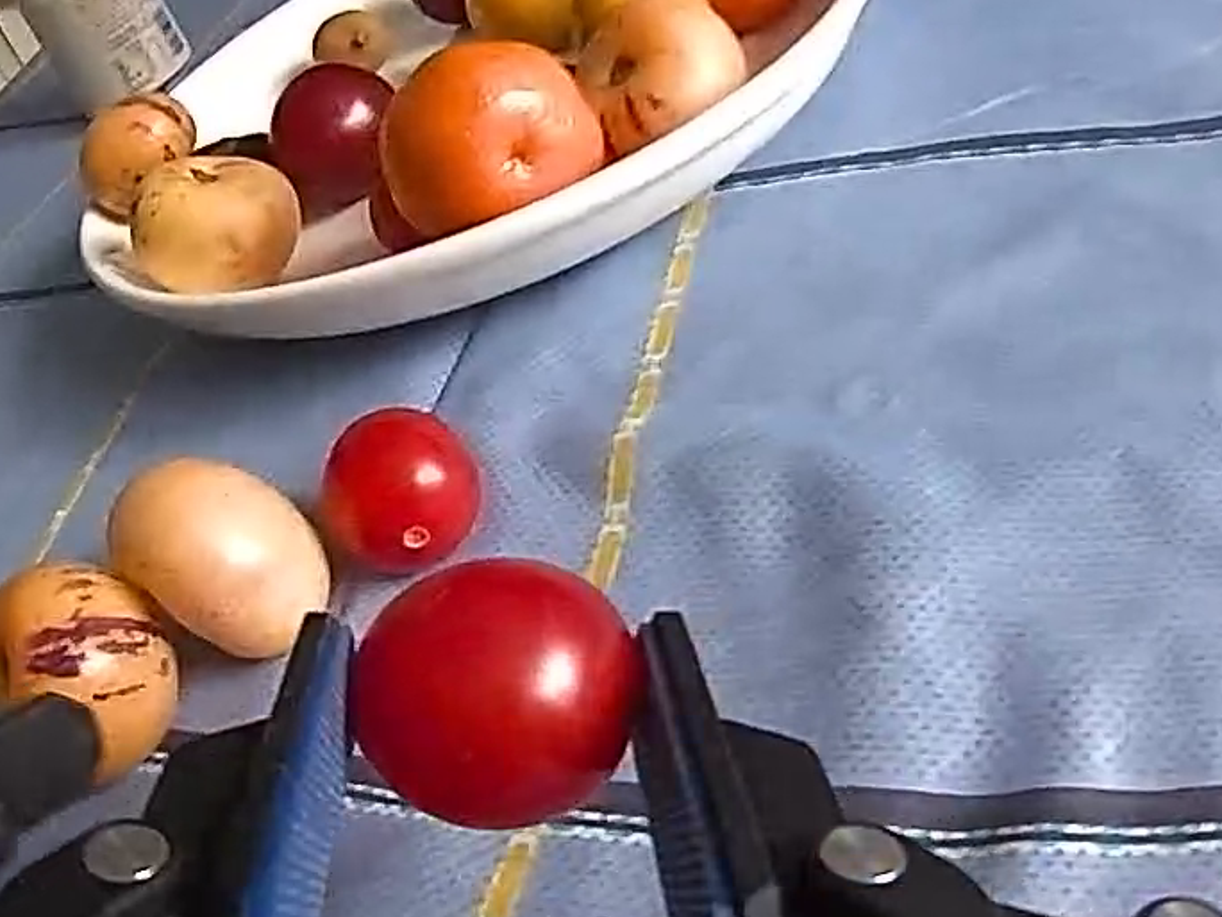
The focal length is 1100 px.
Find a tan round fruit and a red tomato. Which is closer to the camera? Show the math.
Tan round fruit: at (211, 227), depth ≈ 28.1 cm
Red tomato: at (499, 680), depth ≈ 11.2 cm
Comparison: 11.2 < 28.1
Answer: red tomato
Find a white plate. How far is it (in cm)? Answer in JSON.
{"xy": [340, 285], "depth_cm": 23.3}
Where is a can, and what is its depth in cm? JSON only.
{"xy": [92, 2], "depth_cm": 48.7}
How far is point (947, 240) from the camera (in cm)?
22.4
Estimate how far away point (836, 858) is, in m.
0.076
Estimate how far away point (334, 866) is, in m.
0.171
